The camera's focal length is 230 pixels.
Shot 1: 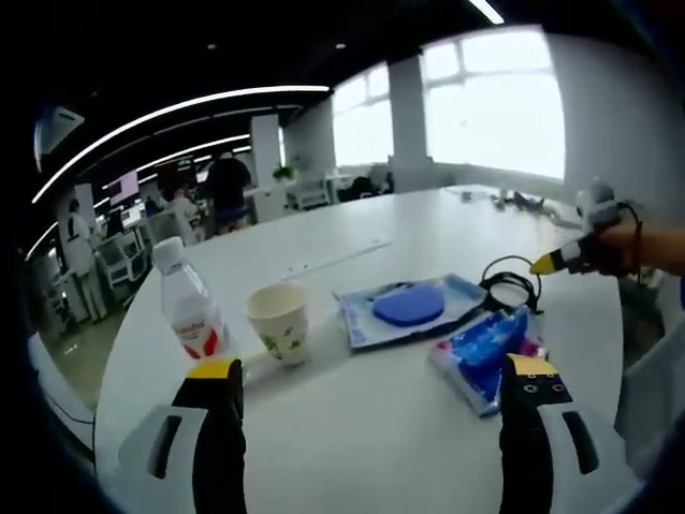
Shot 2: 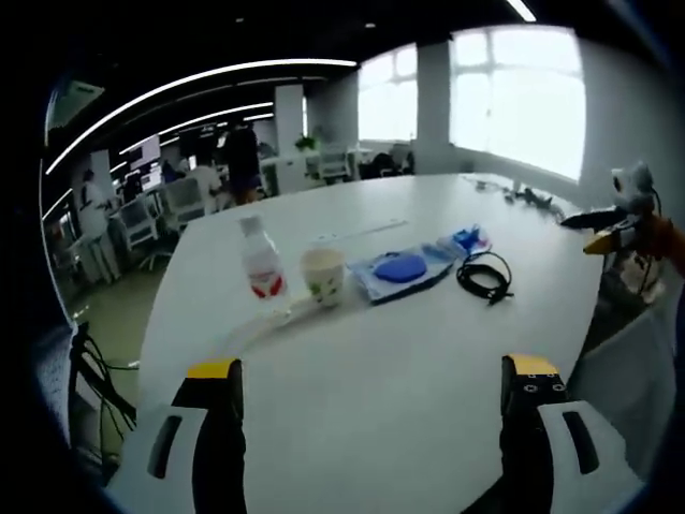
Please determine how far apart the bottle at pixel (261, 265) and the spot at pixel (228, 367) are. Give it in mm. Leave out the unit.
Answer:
204
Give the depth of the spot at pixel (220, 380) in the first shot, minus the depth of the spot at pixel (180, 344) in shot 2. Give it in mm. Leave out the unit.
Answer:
-223
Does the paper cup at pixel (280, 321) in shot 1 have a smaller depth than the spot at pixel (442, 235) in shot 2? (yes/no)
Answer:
Yes
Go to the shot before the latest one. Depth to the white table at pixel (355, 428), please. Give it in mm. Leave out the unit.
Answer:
166
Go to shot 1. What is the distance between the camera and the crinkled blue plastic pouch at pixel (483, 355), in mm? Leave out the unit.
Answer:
184
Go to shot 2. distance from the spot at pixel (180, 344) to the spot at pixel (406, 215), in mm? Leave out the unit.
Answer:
705
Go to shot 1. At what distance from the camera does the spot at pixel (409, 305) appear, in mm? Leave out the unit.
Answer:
312
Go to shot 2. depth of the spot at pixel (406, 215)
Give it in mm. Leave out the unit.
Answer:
717
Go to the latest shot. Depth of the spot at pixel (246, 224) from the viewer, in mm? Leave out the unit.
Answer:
268
